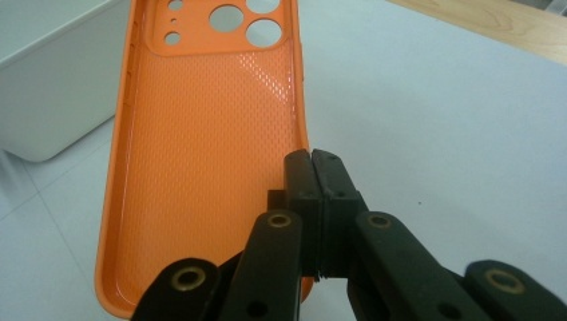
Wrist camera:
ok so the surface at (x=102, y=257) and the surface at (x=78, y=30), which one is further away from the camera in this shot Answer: That would be the surface at (x=78, y=30).
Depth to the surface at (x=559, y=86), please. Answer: 240 millimeters from the camera.
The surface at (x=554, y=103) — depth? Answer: Looks like 233 millimeters.
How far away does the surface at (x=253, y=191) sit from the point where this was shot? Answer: Roughly 136 millimeters.
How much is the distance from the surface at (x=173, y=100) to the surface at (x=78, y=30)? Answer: approx 127 millimeters
